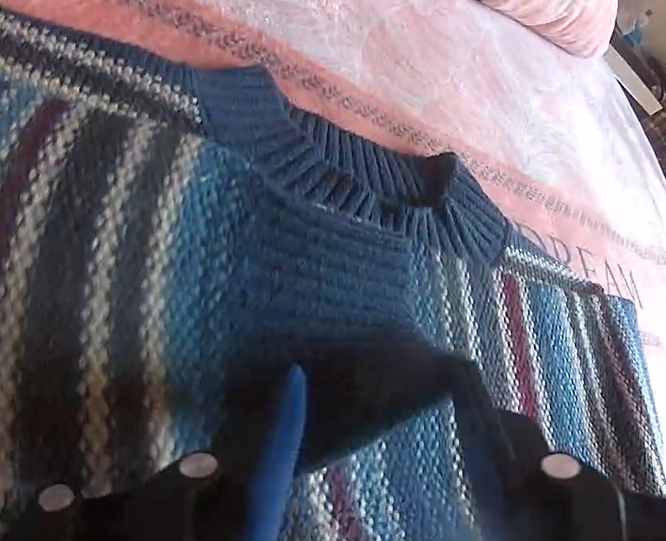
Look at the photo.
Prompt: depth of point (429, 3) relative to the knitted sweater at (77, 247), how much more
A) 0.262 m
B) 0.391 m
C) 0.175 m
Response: A

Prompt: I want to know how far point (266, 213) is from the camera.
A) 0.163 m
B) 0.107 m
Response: A

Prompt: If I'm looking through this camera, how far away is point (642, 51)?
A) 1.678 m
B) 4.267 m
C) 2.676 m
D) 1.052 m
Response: A

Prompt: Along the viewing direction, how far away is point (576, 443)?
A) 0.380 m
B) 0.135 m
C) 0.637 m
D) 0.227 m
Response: D

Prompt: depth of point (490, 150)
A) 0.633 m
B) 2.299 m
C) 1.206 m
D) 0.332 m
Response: D

